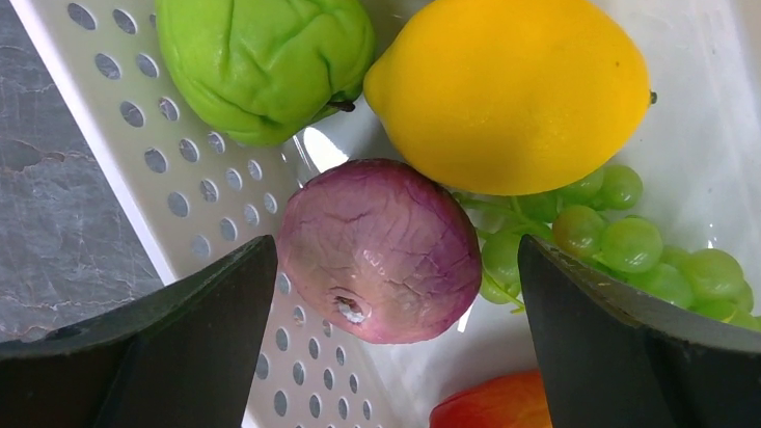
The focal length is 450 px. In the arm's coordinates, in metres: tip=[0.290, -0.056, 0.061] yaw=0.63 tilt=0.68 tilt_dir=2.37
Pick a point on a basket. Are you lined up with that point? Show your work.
Basket: at (721, 5)
Going straight down, the gripper lands at: (396, 247)
Gap right in the picture ≈ 0.113 m
Gap up in the picture ≈ 0.080 m
Picture right, in the arm's axes = (cos(yaw), sin(yaw)) = (cos(0.63), sin(0.63)) = (0.808, 0.589)
Picture up, in the arm's axes = (-sin(yaw), cos(yaw)) = (-0.589, 0.808)
Move = gap right * picture right + gap up * picture up = 0.113 * (0.808, 0.589) + 0.080 * (-0.589, 0.808) = (0.044, 0.131) m
Target = tip + move = (0.290, -0.056) + (0.044, 0.131) = (0.334, 0.075) m
Distance to move = sqrt(0.044^2 + 0.131^2) = 0.138 m
Lined up (within 0.02 m)? 0.138 >= 0.02, so no
